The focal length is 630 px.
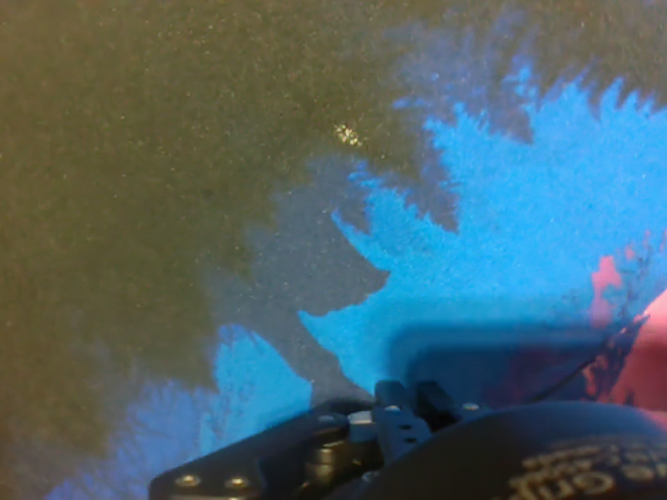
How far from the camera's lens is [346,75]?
0.739ft

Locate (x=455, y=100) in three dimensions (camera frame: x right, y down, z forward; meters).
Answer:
(0.043, -0.052, 0.223)

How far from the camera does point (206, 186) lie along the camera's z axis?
9.03 inches

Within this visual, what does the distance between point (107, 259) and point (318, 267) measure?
8.0cm

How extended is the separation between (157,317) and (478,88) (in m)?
0.142

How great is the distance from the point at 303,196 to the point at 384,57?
57mm

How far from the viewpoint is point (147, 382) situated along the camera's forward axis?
233 millimetres

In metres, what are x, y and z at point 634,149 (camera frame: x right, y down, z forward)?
(0.102, -0.034, 0.220)

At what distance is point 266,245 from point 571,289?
0.356 feet

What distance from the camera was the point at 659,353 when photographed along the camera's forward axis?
0.222 meters

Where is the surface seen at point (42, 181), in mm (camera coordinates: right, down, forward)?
(-110, -26, 233)

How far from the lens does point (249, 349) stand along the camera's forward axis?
23.0 centimetres

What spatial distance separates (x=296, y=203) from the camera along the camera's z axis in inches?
8.96

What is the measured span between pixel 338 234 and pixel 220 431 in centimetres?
8.6

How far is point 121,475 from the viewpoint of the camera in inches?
9.24

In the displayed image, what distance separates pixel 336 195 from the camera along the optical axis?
227 millimetres

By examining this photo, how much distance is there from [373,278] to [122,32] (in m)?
0.129

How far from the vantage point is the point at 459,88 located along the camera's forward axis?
22.3cm
